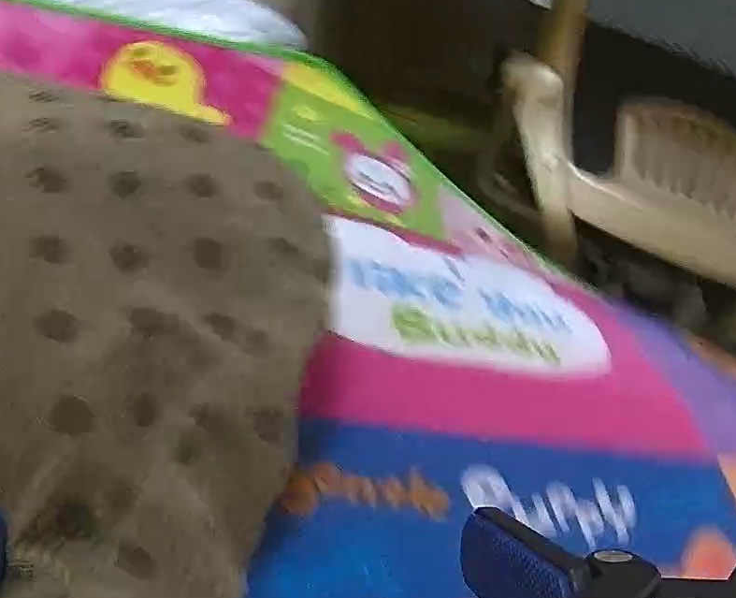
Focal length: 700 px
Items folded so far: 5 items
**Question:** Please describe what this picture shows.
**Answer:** A brown fabric item with darker dots lies on a colourful printed surface bearing cartoon pictures and words, with a light-coloured wooden or plastic structure in the background and part of a gripper at the lower edge.

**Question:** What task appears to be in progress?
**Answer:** Possibly handling a dotted cloth item

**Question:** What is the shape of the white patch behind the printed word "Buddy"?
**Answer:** Cloud-like, with rounded edges

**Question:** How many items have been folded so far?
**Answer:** Five items have been folded so far.

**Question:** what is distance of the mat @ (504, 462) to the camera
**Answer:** 219mm

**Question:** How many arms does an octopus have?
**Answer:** Eight arms

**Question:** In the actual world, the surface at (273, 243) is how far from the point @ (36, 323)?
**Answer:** 78mm

